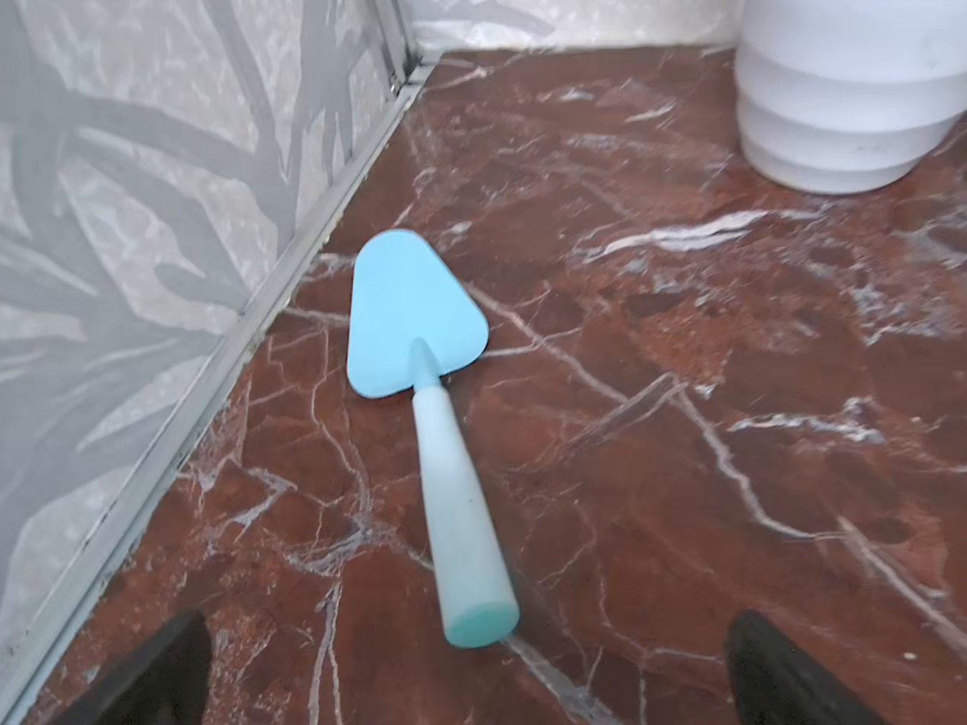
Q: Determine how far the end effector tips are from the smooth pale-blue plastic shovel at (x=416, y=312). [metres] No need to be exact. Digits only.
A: 0.19
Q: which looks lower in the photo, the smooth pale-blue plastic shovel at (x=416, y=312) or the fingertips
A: the fingertips
